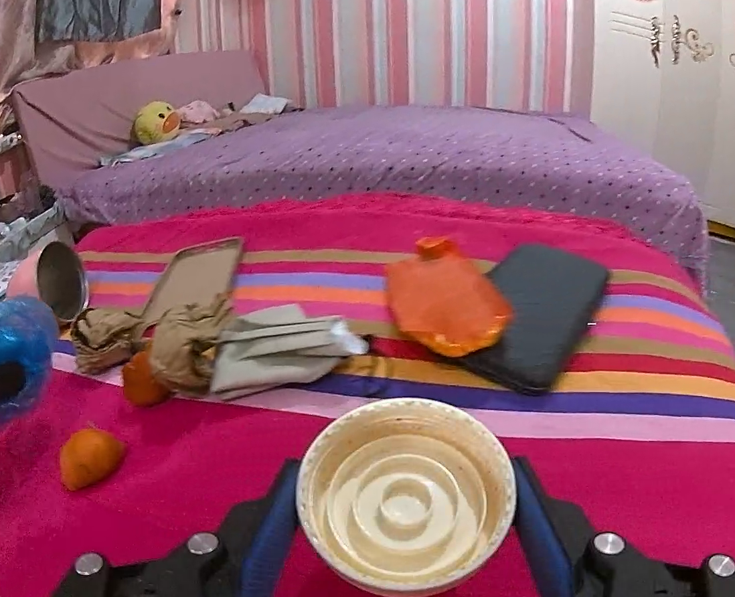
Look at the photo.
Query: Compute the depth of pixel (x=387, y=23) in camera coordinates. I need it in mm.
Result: 2376 mm.
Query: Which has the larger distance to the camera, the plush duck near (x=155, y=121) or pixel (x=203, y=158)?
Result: The plush duck near (x=155, y=121).
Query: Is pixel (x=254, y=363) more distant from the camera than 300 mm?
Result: No.
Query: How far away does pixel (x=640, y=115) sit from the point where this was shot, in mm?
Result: 1711 mm.
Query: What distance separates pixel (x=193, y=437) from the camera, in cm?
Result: 19.2 cm.
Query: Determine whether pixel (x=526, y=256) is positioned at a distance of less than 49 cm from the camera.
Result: Yes.
